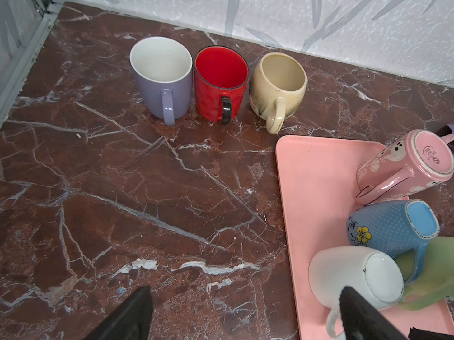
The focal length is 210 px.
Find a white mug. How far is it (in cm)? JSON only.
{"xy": [360, 267], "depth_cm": 24.3}
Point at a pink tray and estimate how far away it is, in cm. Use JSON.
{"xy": [316, 162], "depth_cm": 41.0}
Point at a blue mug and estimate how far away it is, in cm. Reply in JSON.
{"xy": [393, 227], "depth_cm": 29.7}
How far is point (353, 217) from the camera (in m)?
0.36
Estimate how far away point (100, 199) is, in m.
0.30
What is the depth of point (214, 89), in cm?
31.9
